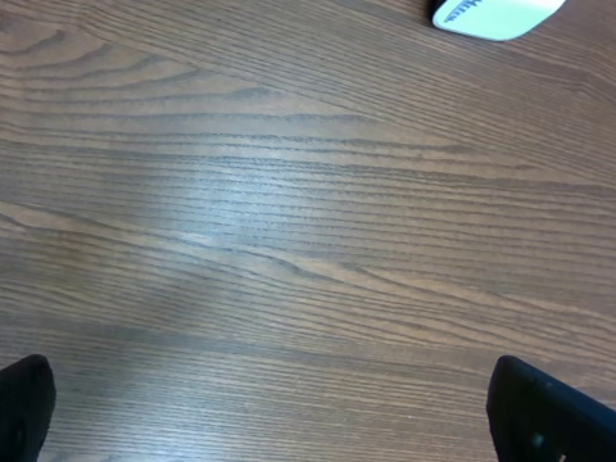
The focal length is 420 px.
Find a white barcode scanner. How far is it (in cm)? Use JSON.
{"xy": [494, 19], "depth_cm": 32.8}
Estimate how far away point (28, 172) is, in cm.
27.6
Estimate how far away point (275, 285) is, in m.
0.319
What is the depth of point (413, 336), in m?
0.351
